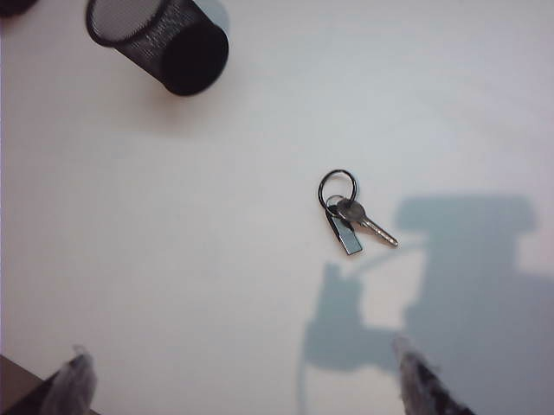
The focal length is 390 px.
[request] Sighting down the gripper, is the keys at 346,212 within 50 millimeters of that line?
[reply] no
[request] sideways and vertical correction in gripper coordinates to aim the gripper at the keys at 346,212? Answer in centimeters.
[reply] In the gripper frame, pointing the fingers straight at the keys at 346,212 calls for a shift of 5.6 centimeters to the right and 8.3 centimeters down.
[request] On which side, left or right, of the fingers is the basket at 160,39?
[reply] The basket at 160,39 lies to the gripper's left.
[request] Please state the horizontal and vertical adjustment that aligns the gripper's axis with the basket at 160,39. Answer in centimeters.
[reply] The sideways and vertical offset from the gripper's axis to the basket at 160,39 is 10.0 centimeters to the left and 2.8 centimeters up.
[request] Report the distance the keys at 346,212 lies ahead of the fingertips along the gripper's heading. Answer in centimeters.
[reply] The keys at 346,212 lies ahead of the gripper tips, along the gripper axis, by 19.9 centimeters.
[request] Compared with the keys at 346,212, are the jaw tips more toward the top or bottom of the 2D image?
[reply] The jaw tips are nearer the bottom of the 2D image than the keys at 346,212.
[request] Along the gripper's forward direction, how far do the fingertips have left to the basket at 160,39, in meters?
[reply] The basket at 160,39 lies ahead of the gripper tips, along the gripper axis, by 0.294 meters.
